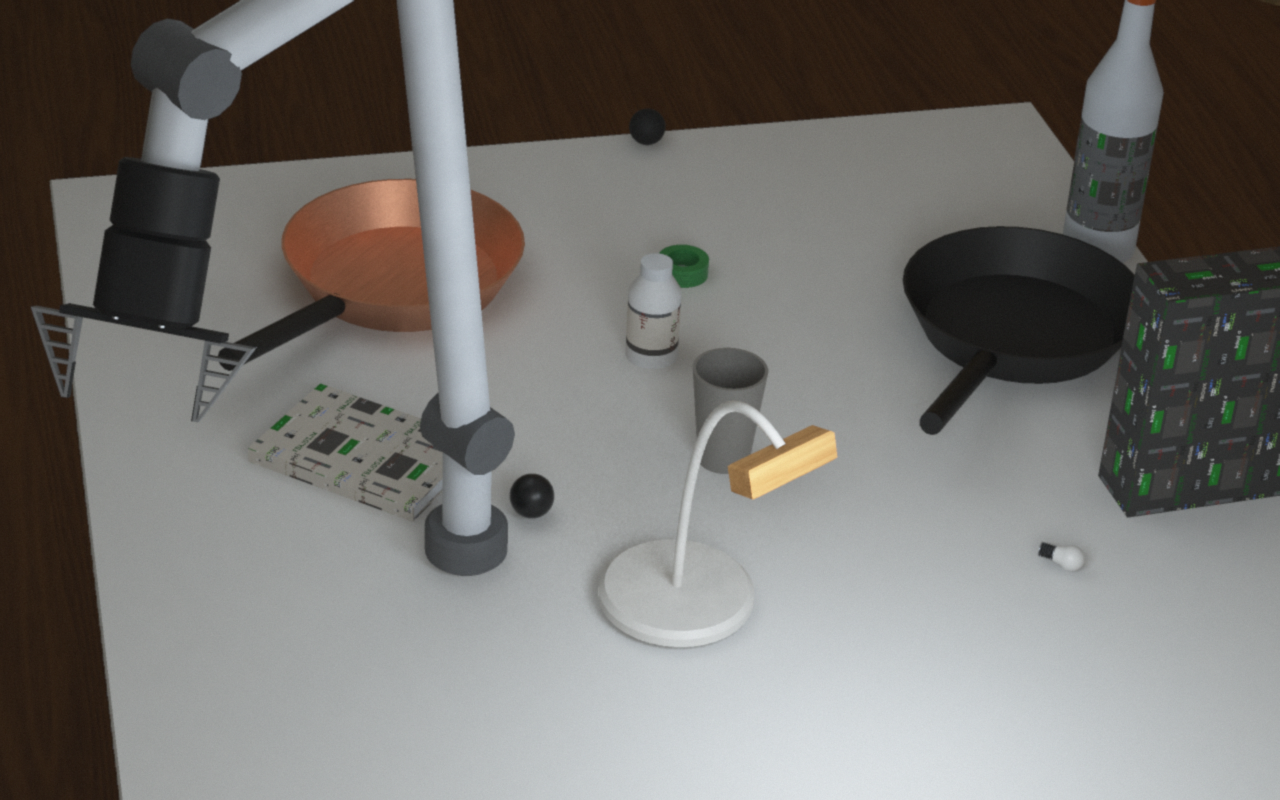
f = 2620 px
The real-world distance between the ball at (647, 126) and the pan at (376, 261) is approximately 0.4 m.
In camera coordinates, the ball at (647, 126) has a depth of 2.8 m.
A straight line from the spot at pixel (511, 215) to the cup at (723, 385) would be 0.4 m long.
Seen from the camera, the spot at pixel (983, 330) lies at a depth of 2.6 m.
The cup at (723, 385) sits 2.4 m from the camera.
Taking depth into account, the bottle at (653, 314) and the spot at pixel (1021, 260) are 0.4 m apart.
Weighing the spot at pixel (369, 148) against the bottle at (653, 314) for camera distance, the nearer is the bottle at (653, 314).
